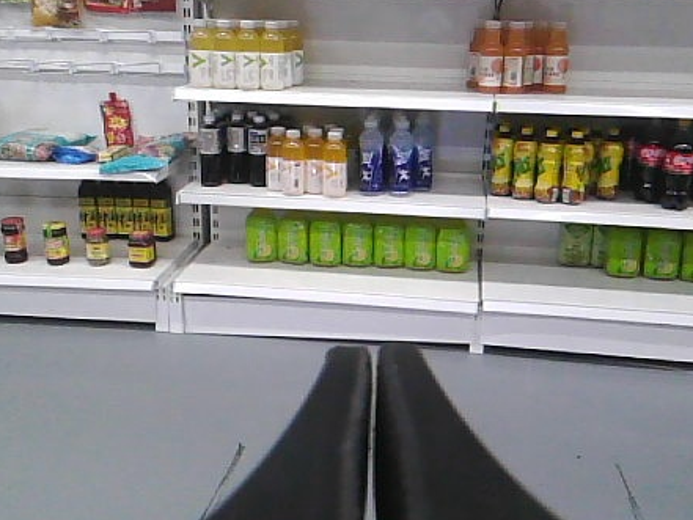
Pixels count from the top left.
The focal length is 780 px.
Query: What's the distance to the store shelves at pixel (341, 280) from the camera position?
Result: 2.26 m
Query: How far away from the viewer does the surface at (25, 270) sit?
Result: 2.34 m
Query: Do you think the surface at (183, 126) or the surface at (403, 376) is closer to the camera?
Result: the surface at (403, 376)
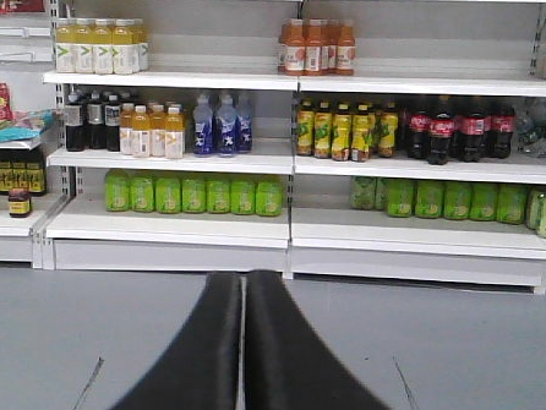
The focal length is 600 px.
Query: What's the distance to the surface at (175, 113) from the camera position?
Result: 2.06 m
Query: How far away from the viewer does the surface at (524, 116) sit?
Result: 2.32 m
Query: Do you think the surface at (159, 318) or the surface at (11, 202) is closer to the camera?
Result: the surface at (159, 318)
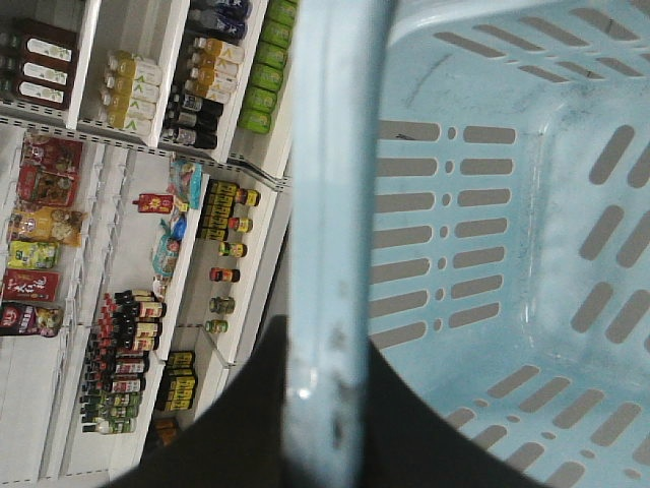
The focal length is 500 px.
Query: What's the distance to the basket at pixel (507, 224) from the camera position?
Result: 0.30 m
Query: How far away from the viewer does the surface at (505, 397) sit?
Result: 0.27 m
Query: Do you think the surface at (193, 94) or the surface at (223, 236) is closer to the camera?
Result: the surface at (193, 94)
